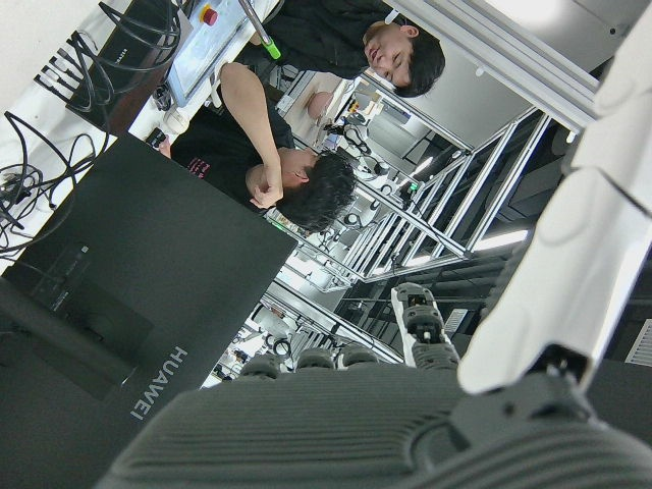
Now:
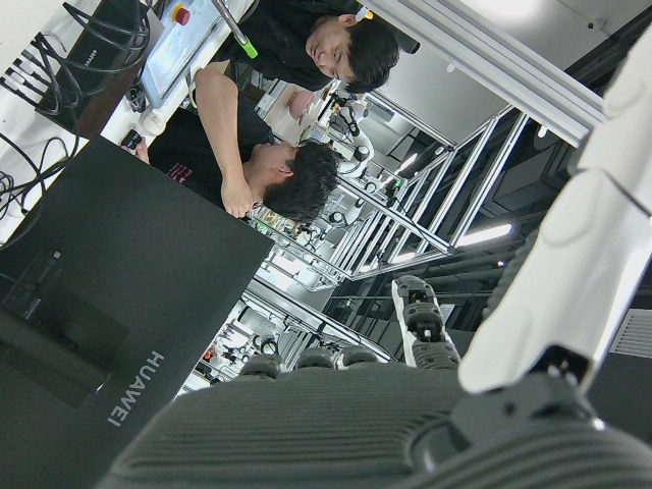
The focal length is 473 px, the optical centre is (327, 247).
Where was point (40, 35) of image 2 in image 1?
[76, 33]
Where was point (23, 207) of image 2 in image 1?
[51, 202]
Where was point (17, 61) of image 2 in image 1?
[53, 59]
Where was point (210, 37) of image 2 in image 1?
[235, 37]
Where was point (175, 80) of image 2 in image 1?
[200, 80]
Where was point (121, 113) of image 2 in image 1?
[147, 111]
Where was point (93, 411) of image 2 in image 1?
[116, 403]
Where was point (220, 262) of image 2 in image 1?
[244, 260]
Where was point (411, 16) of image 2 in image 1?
[441, 20]
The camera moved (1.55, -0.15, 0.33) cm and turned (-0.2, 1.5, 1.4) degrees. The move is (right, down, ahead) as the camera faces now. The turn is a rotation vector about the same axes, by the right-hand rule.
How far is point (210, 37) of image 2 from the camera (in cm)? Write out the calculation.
Same point in image 1: (235, 37)
Lens distortion: small
Corrected for the turn = (235, 37) rotated by (0.2, -1.5, -1.4) degrees = (217, 36)
Shift in x = 217 - 210 = 7 px, too small to triangulate
Depth by eye ≈ 106.5 cm
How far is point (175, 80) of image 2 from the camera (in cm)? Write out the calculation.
Same point in image 1: (200, 80)
Lens distortion: small
Corrected for the turn = (200, 80) rotated by (0.2, -1.5, -1.4) degrees = (182, 80)
Shift in x = 182 - 175 = 7 px, too small to triangulate
Depth by eye ≈ 103.7 cm
